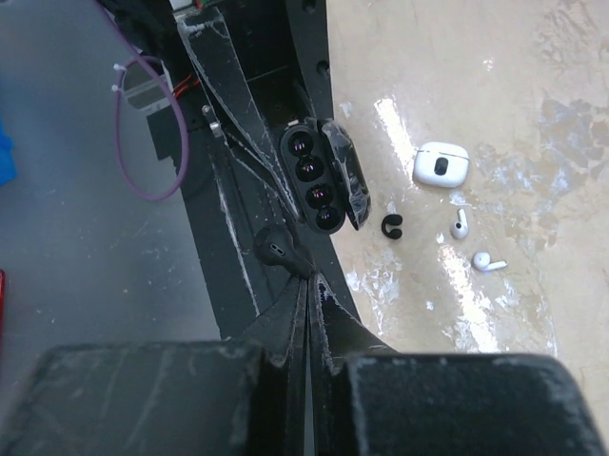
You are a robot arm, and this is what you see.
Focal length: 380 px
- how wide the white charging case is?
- ~5.3cm
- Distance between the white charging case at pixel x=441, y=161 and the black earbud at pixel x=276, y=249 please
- ~29.4cm
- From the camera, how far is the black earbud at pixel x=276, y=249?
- ~13.2cm
